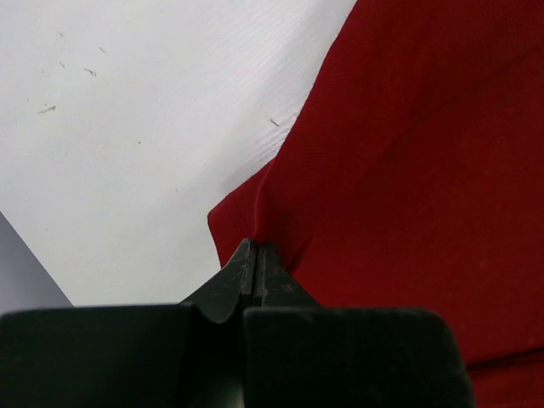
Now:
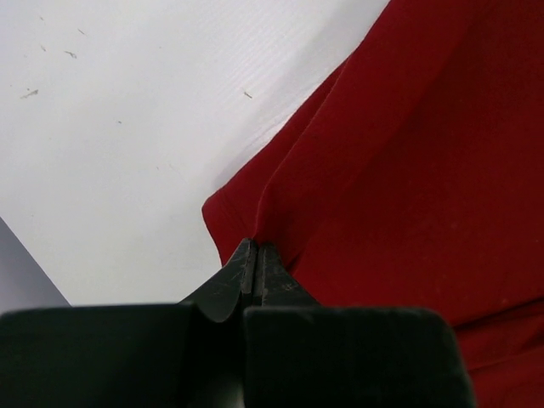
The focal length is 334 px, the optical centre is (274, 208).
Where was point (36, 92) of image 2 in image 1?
[54, 108]
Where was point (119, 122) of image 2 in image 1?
[138, 142]
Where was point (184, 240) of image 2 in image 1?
[201, 261]
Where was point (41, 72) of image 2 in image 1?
[59, 88]
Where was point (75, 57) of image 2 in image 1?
[94, 75]
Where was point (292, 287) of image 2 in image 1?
on the gripper
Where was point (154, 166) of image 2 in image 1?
[173, 187]
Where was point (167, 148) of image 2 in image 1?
[187, 170]
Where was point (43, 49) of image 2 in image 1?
[62, 65]
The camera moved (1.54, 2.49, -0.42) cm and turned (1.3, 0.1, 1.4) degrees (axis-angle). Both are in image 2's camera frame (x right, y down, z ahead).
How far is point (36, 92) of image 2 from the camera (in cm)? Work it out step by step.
Same point in image 1: (54, 108)
Lens distortion: small
Without the rotation = (54, 108) rotated by (-1.3, -0.1, -1.4) degrees = (52, 121)
Parallax in y = 121 - 92 = 29 px
Pixels from centre = 121 - 208 = -87 px
Depth = (focal length × move down - pixels from centre × move ahead) / parallax = (334 × 2.49 - (-87) × (-0.42)) / 29 = (831.66 - 36.54) / 29 = 795.12 / 29 = 27.4 cm
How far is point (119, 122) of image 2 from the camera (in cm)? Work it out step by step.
Same point in image 1: (138, 142)
Lens distortion: small
Without the rotation = (138, 142) rotated by (-1.3, -0.1, -1.4) degrees = (136, 153)
Parallax in y = 153 - 122 = 31 px
Pixels from centre = 153 - 208 = -55 px
Depth = (focal length × move down - pixels from centre × move ahead) / parallax = (334 × 2.49 - (-55) × (-0.42)) / 31 = (831.66 - 23.1) / 31 = 808.56 / 31 = 26.1 cm
